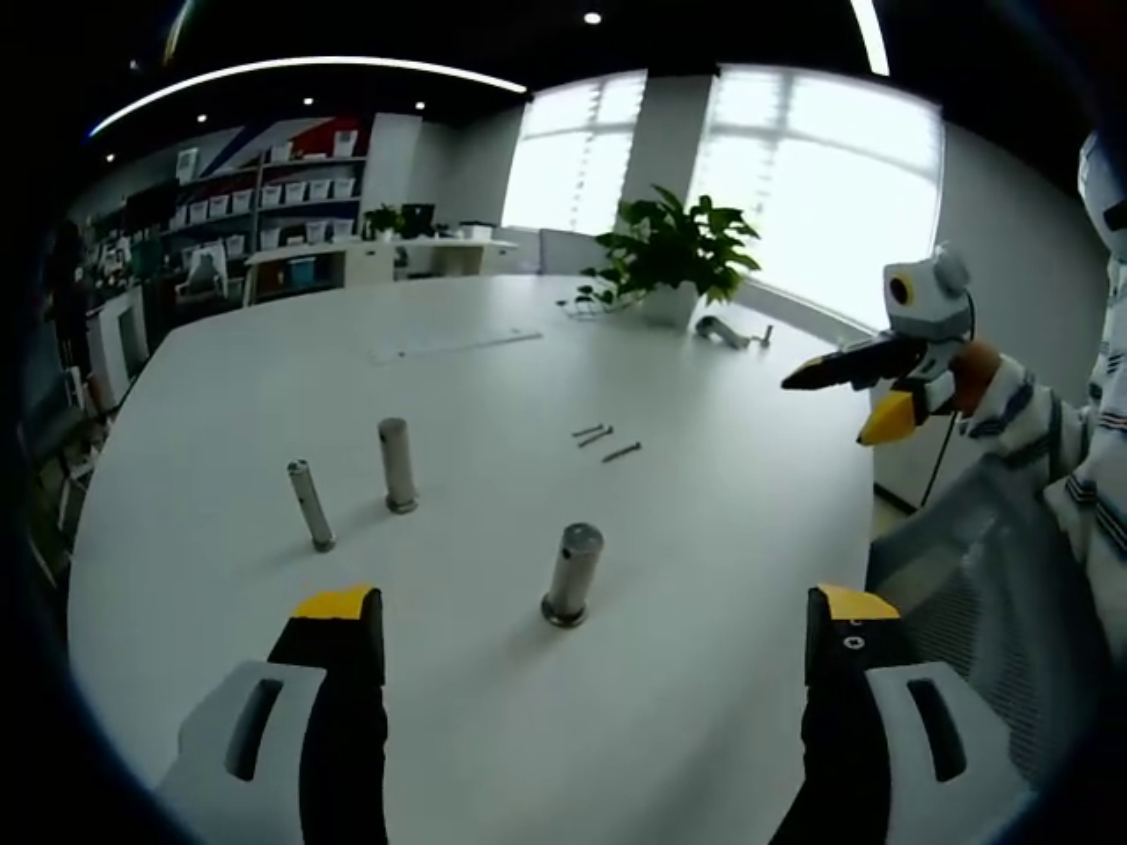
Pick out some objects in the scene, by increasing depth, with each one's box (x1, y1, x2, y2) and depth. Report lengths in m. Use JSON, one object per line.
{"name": "metal cylindrical pin", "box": [287, 459, 335, 551], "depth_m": 0.159}
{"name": "metal cylindrical pin", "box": [541, 523, 604, 628], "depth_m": 0.182}
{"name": "metal cylindrical pin", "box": [379, 417, 417, 514], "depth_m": 0.208}
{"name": "green potted plant", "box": [576, 185, 759, 329], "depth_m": 0.822}
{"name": "green potted plant", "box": [365, 204, 403, 241], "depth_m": 2.495}
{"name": "white storage box", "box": [308, 180, 331, 201], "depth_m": 3.064}
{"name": "white storage box", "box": [305, 220, 328, 245], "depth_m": 3.322}

